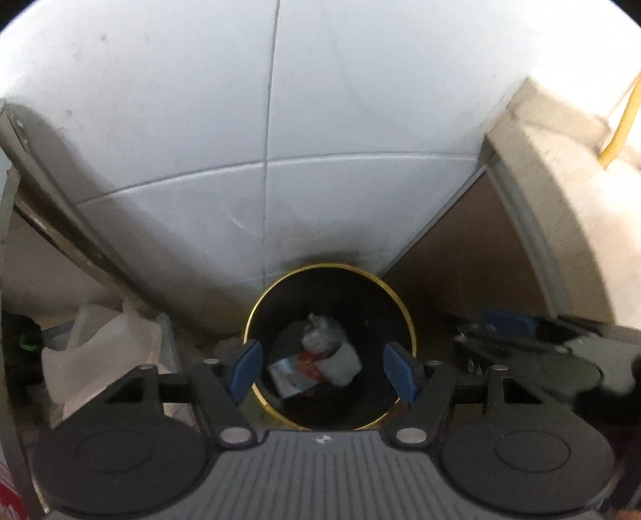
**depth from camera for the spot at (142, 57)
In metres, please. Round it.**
0.10 m.

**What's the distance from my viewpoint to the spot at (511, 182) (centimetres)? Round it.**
23 cm.

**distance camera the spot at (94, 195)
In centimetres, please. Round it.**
18 cm.

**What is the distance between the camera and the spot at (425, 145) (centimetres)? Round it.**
23 cm.

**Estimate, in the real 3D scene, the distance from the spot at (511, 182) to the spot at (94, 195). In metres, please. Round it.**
0.36 m.

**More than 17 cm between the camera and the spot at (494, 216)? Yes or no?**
Yes.

